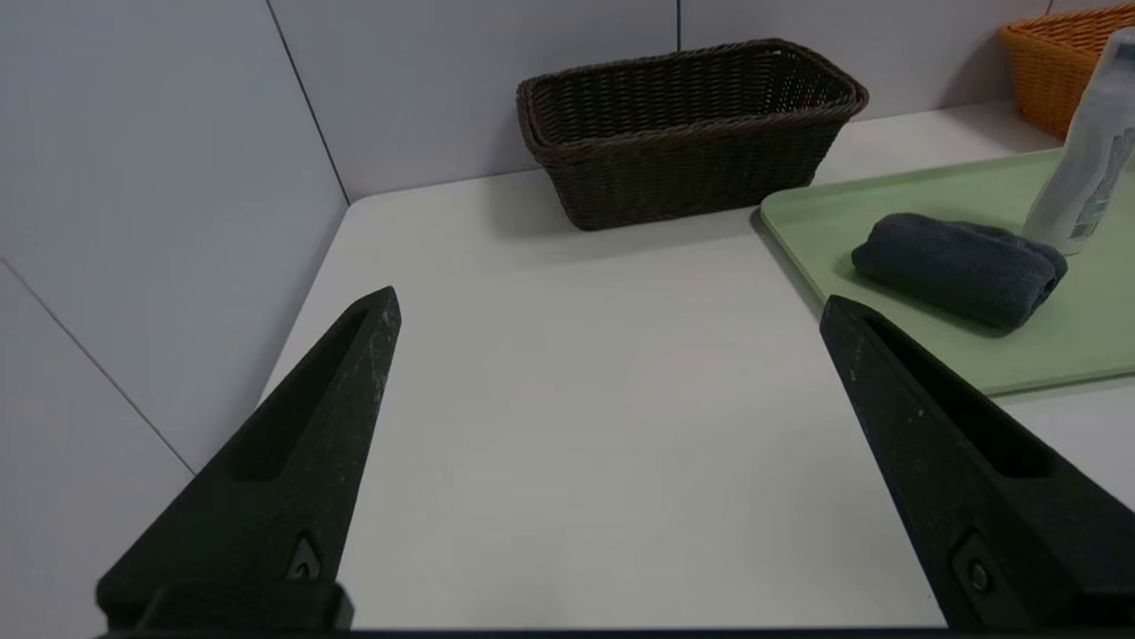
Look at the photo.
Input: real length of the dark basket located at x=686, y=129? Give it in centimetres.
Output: About 28.0 centimetres.
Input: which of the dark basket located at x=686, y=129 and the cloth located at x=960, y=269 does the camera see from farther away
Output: The dark basket.
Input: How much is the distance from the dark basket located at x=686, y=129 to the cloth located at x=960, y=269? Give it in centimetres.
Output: About 22.2 centimetres.
